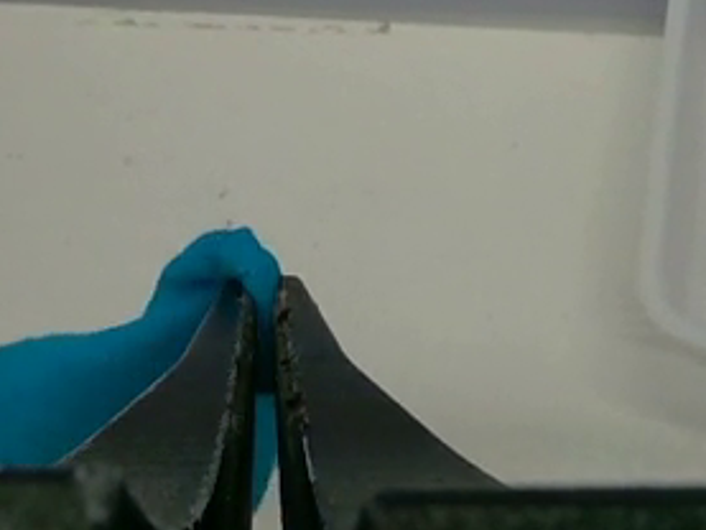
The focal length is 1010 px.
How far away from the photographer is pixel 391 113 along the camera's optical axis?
79.7 centimetres

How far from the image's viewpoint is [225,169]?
2.589ft

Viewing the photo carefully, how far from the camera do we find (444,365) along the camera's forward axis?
0.69 meters

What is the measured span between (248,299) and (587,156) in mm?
656

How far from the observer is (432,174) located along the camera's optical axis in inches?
30.19

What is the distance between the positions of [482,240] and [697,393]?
17.4cm

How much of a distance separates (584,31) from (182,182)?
1.148ft

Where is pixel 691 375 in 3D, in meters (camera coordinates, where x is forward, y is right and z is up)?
(0.674, 0.217, -0.070)

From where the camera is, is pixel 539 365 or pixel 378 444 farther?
pixel 539 365

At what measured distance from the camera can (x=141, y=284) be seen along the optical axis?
2.458 feet

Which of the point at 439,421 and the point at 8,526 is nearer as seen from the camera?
the point at 8,526

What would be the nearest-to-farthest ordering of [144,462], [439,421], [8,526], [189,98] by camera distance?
[8,526]
[144,462]
[439,421]
[189,98]

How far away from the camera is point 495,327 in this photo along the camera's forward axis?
27.70 inches

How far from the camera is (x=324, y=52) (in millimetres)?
833

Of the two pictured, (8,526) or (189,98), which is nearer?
(8,526)

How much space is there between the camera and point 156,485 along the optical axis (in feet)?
0.25

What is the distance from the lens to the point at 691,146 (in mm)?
728

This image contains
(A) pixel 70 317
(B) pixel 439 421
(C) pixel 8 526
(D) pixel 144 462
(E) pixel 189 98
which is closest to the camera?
(C) pixel 8 526

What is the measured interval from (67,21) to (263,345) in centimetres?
83.1

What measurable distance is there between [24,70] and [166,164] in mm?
181

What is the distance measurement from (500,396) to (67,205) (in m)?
0.37

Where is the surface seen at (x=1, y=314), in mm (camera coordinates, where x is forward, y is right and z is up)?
(750, -267, -38)

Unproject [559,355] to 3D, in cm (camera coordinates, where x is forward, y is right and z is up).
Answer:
(69.0, 13.6, -5.9)
